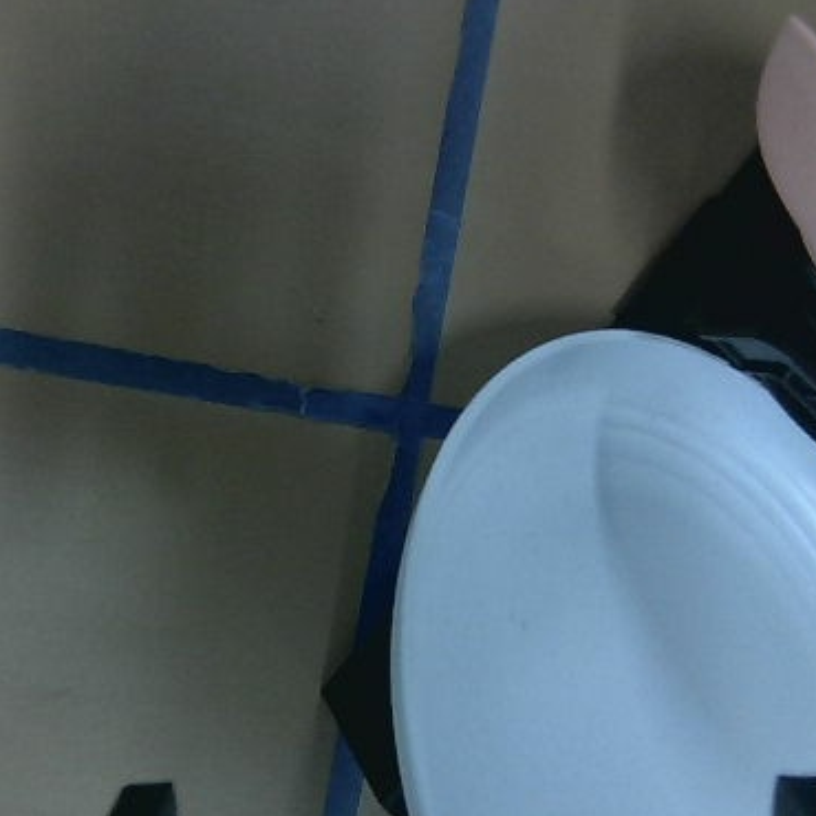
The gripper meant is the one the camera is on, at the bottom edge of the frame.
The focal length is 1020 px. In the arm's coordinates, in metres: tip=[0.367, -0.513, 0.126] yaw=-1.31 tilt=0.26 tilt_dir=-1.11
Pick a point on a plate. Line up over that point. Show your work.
Plate: pixel (664, 612)
Going straight down, the gripper lands at: (398, 718)
Gap right in the image ≈ 0.091 m
Gap up in the image ≈ 0.003 m
Image right, in the arm's axes = (cos(yaw), sin(yaw)) = (cos(-1.31), sin(-1.31)) = (0.258, -0.966)
Image up, in the arm's axes = (-sin(yaw), cos(yaw)) = (0.966, 0.258)
Move = gap right × image right + gap up × image up = 0.091 × (0.258, -0.966) + 0.003 × (0.966, 0.258) = (0.026, -0.087) m
Goal = tip + move = (0.367, -0.513) + (0.026, -0.087) = (0.393, -0.600) m
Length of the move = √(0.026² + (-0.087)²) = 0.091 m
Lined up before the move (within 0.02 m)? 0.091 ≥ 0.02, so no
